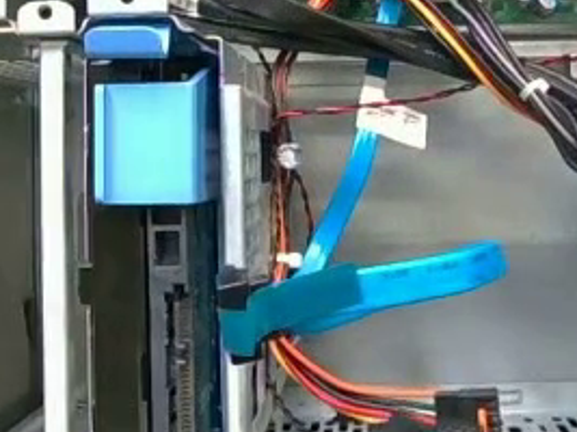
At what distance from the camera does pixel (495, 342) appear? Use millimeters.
341
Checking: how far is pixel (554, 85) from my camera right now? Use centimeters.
26.2
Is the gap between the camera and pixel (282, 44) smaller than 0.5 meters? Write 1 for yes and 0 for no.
1
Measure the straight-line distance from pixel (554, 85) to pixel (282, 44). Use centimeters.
8.7
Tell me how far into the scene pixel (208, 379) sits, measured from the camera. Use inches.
8.0
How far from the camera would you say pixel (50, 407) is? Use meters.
0.197
